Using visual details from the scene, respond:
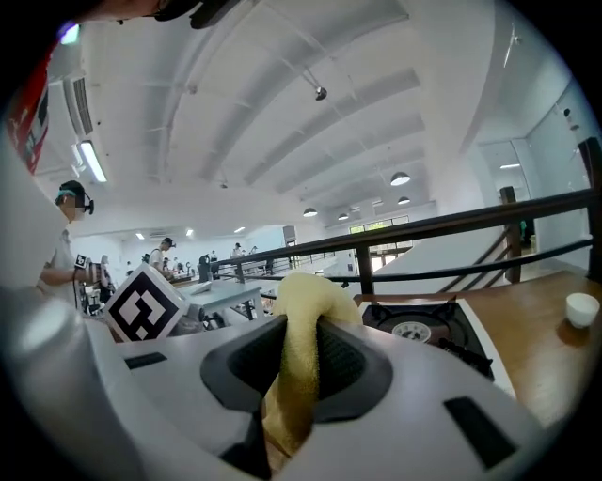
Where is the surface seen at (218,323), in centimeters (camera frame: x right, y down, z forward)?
(-129.6, 126.6, 189.8)

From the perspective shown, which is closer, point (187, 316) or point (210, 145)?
point (187, 316)

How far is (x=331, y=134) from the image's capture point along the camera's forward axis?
3.066m

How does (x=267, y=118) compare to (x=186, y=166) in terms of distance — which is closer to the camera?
(x=267, y=118)

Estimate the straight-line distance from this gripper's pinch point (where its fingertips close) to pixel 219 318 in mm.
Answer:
2519

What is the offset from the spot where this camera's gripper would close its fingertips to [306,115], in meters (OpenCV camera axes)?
(0.140, -2.880, 2.340)

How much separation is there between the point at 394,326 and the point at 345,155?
4882 mm

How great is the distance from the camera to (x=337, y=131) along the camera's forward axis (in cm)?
294.9

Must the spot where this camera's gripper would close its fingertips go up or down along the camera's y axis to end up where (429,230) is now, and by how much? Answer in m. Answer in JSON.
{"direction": "up", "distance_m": 0.109}

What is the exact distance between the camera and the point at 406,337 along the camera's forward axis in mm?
178

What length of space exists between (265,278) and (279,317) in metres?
1.201

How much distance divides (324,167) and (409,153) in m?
3.014

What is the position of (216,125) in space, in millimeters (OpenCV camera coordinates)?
(-1670, -2393, 2088)

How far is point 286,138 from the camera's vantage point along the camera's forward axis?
3.092 metres

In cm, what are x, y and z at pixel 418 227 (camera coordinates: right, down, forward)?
(48.7, -6.8, 48.3)

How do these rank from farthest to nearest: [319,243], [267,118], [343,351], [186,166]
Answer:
[186,166]
[267,118]
[319,243]
[343,351]

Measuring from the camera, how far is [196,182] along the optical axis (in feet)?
11.808

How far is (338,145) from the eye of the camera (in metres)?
3.479

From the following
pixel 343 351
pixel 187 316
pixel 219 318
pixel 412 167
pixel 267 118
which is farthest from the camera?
pixel 412 167

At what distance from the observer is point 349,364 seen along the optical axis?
60 millimetres

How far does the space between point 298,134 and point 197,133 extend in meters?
2.350

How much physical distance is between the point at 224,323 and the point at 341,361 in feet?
7.909

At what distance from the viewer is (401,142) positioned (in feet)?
10.154

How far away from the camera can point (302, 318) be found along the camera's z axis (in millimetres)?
97

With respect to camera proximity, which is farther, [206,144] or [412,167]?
[412,167]

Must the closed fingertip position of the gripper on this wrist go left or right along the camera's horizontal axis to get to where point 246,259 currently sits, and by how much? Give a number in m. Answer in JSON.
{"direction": "left", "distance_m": 0.535}

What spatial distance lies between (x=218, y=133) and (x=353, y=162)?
13.032ft
